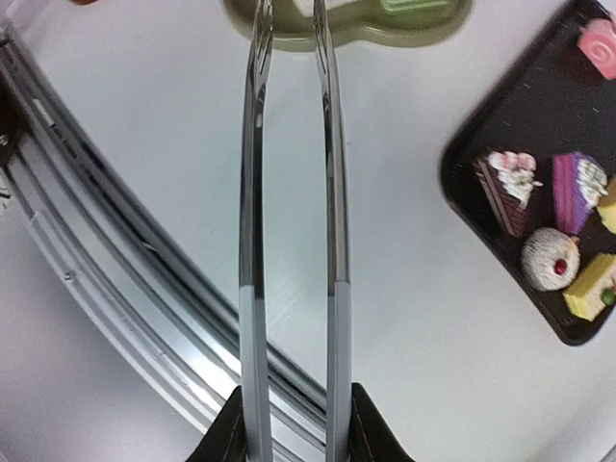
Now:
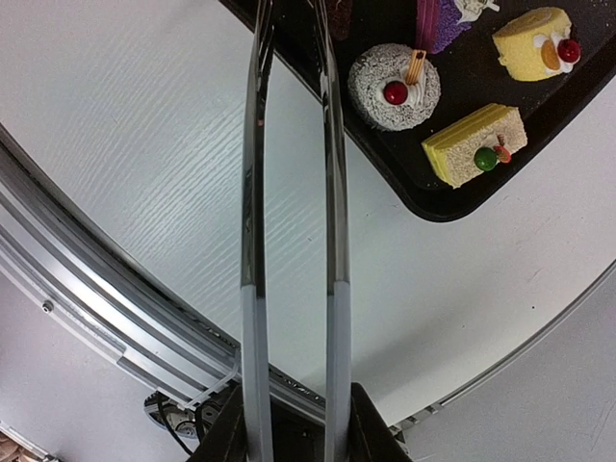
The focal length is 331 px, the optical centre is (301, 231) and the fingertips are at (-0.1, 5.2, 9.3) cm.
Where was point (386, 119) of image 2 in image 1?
[551, 284]
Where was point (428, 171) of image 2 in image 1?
[567, 312]
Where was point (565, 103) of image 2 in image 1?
out of view
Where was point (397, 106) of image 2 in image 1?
[561, 275]
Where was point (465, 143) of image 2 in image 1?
[594, 289]
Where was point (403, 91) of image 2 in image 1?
[565, 265]
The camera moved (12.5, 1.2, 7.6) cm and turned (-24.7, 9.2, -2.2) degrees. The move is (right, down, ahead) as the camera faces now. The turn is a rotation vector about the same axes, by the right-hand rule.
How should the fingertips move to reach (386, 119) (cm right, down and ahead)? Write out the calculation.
Same point in image 1: (551, 284)
Lens distortion: too large to triangulate
Estimated depth ≈ 17.7 cm
Right of the camera ≈ 4.8 cm
Down from the camera ≈ -6.4 cm
Offset = (right, down, depth) − fingertips = (4.8, -6.4, 17.7) − (-0.1, 5.2, 9.3) = (4.9, -11.6, 8.4) cm
Between the fingers? no
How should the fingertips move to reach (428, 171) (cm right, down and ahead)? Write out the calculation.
Same point in image 1: (567, 312)
Lens distortion: too large to triangulate
Estimated depth ≈ 21.8 cm
Right of the camera ≈ 8.9 cm
Down from the camera ≈ -4.2 cm
Offset = (right, down, depth) − fingertips = (8.9, -4.2, 21.8) − (-0.1, 5.2, 9.3) = (9.0, -9.4, 12.5) cm
Between the fingers? no
